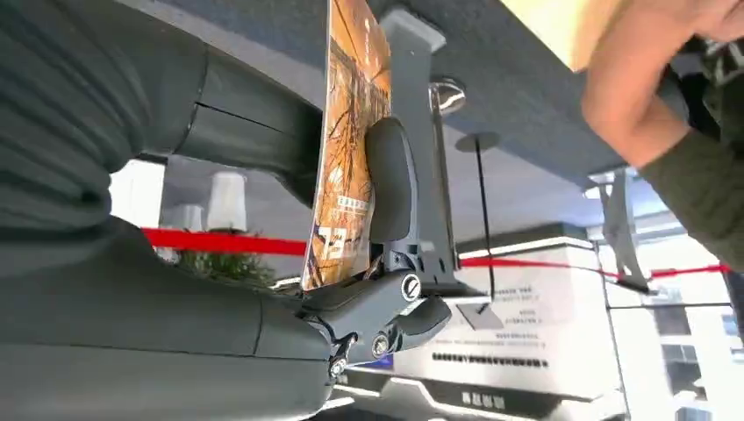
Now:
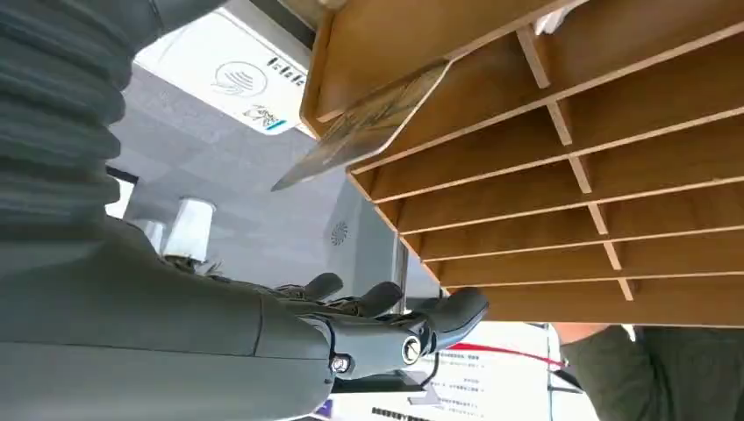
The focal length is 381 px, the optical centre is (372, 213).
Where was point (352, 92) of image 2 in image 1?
out of view
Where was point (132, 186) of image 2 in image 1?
[162, 168]
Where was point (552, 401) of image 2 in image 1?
[612, 321]
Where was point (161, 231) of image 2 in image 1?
[200, 212]
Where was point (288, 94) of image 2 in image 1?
out of view
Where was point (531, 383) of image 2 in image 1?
[588, 305]
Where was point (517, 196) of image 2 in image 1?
out of view
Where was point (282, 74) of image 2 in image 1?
out of view
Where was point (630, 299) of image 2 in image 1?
out of view
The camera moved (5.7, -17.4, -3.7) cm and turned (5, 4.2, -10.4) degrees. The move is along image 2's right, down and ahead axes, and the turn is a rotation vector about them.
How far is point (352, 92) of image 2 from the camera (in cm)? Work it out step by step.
In image 1: out of view, so can't triangulate
Depth by eye ≈ 16.7 cm
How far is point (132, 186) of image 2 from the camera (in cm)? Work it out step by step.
In image 1: (162, 168)
Lens distortion: small
With the camera's turn undone = (162, 168) rotated by (-5, -4.2, 10.4) degrees = (136, 159)
Disparity in y = 159 - 186 = -27 px
Pixels from centre = 159 - 213 = -54 px
Depth = (focal length · move down - pixels from centre · move ahead) / disparity = (381 · (-17.4) - (-54) · (-3.7)) / (-27) = (-6629.4 - 199.8) / (-27) = -6829.2 / (-27) = 252.9 cm
